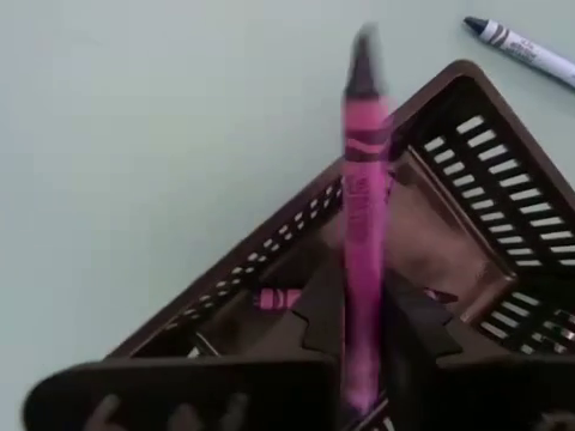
claw tip to the black tray at <501, 228> distance: 0.098 m
